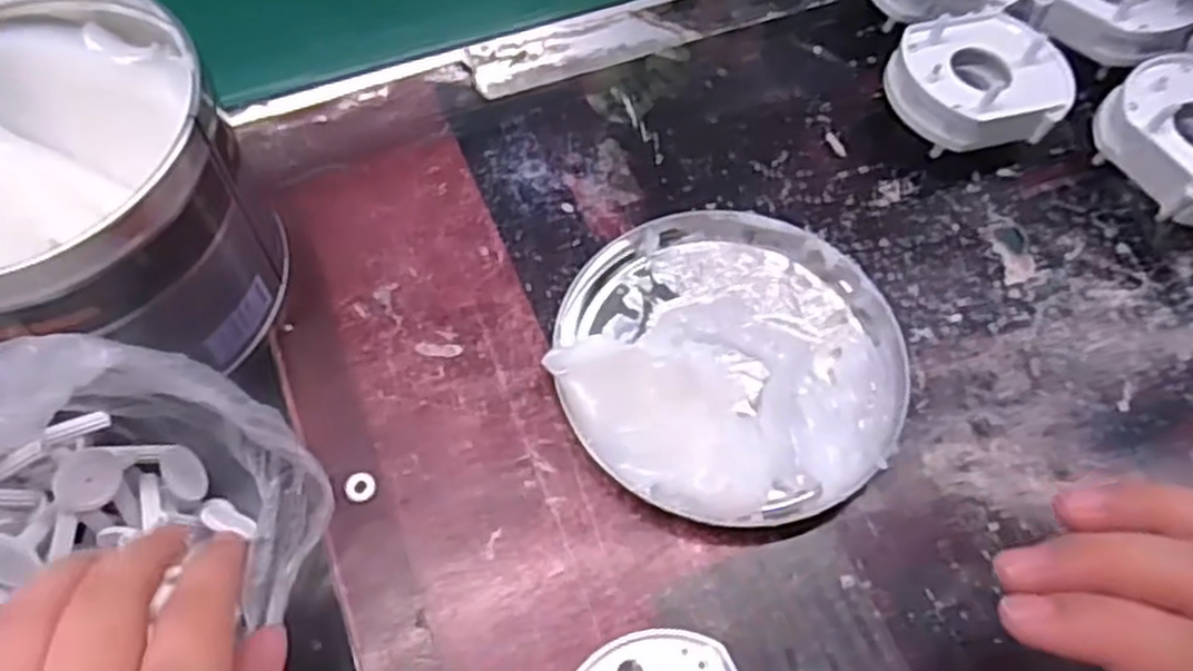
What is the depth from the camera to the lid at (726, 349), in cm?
32.1
